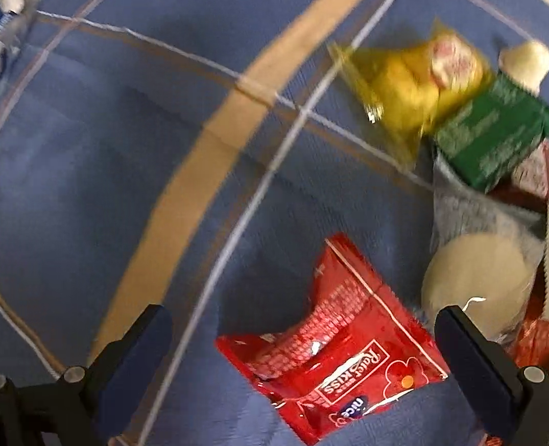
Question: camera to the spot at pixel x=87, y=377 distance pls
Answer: 64 mm

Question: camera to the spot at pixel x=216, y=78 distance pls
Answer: 180 mm

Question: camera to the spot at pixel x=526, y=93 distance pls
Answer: 119 mm

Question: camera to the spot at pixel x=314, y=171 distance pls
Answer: 164 mm

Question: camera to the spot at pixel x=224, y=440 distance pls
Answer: 136 mm

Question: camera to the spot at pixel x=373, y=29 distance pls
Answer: 186 mm

